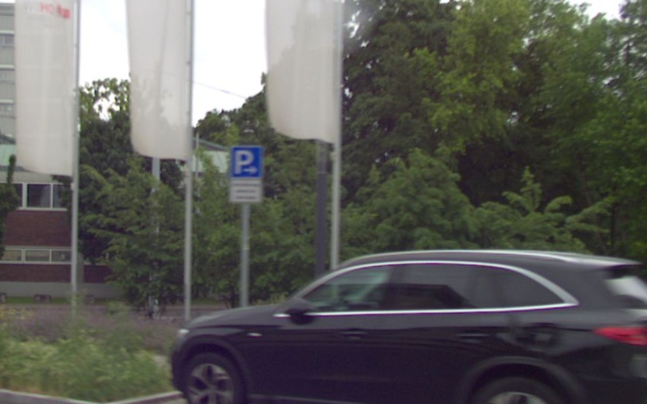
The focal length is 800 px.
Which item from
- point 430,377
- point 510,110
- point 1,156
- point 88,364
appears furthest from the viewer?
point 510,110

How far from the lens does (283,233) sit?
25362 mm

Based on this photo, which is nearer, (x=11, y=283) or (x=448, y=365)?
(x=448, y=365)

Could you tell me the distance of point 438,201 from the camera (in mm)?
24721

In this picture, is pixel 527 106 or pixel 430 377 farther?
pixel 527 106

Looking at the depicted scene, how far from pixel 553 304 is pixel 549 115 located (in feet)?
151

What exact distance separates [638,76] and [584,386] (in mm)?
45419

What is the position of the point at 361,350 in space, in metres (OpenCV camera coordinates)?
(0.30, 1.22, 6.85)

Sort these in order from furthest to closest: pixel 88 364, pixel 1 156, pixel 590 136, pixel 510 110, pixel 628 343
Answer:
pixel 510 110 > pixel 1 156 > pixel 590 136 > pixel 88 364 > pixel 628 343

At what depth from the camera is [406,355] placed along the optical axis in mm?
6729

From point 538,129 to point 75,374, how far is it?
4539cm

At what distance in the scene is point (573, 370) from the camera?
20.2 ft

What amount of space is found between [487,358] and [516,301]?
18.4 inches

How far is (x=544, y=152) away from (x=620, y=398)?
46.0 m

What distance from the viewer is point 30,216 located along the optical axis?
47.0 meters

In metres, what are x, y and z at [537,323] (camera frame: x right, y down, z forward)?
(1.54, 0.89, 6.32)

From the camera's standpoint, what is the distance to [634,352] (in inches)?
237

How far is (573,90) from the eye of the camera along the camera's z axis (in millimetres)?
48808

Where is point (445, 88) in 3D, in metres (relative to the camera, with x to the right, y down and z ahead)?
(7.18, -6.74, 52.70)

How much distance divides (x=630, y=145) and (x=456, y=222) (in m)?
23.5

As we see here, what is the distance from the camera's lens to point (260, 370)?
7.34 m

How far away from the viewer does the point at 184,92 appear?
14349mm

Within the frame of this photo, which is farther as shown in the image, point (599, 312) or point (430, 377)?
point (430, 377)
